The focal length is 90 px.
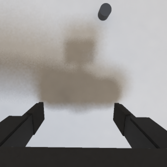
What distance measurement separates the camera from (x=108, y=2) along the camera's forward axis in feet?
0.499

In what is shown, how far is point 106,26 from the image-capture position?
6.22 inches

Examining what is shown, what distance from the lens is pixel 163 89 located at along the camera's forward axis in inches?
7.27

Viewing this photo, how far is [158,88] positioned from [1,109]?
0.970 ft

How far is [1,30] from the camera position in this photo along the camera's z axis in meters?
0.145

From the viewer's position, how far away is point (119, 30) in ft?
0.528

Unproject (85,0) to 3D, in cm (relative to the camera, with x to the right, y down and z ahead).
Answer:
(0.3, -13.2, 14.9)

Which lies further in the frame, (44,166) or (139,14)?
(139,14)

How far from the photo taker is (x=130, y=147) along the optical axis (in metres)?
0.200

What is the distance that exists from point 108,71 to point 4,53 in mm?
181

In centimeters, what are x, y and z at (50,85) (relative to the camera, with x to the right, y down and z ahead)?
(-6.0, 0.4, 16.6)

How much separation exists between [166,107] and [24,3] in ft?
1.020

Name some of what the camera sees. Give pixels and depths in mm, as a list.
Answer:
- cap [104, 11]: 141 mm

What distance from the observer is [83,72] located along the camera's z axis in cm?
16.7

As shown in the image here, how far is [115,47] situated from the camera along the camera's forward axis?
0.541ft

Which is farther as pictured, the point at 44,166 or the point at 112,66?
the point at 112,66

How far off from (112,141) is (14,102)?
206 mm
